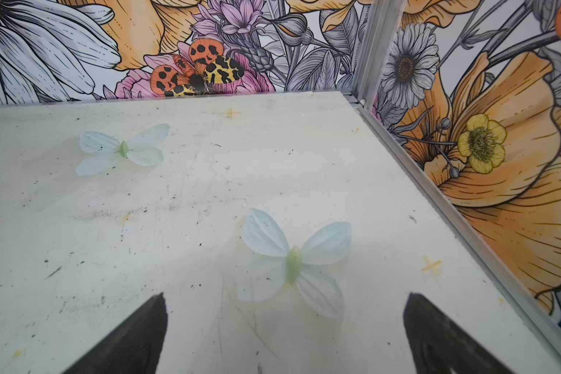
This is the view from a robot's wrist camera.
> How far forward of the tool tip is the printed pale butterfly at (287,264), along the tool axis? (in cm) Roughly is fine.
9 centimeters
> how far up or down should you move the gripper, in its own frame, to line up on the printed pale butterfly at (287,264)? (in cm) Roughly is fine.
down 7 centimeters
